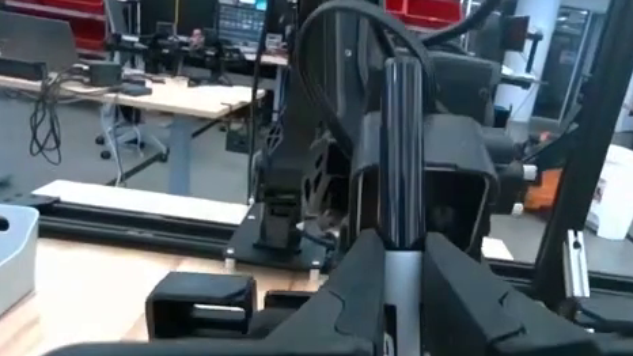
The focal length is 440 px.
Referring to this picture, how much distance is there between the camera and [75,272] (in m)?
0.525

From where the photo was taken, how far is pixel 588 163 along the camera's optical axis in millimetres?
489

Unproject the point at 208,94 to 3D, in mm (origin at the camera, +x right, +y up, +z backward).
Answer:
(-474, 373, -2030)

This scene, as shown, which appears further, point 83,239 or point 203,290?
point 83,239

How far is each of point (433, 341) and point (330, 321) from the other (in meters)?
0.032

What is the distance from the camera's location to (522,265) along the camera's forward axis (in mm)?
595

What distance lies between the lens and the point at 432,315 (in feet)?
0.279

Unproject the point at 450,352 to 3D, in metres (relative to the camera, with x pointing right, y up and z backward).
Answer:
(0.023, -0.030, -0.074)

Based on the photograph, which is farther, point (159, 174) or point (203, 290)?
point (159, 174)

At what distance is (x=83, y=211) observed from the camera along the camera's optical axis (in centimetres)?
63.1

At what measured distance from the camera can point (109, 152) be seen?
10.679ft

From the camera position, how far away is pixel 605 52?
457 millimetres

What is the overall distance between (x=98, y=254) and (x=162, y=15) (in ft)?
13.926

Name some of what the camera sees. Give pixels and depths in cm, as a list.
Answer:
- dark marker (400,136): 10.3 cm

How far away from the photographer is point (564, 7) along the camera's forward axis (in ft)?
12.982

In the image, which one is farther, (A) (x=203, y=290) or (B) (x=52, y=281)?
(B) (x=52, y=281)

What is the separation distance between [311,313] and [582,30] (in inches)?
191.63

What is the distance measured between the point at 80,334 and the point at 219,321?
33.2cm
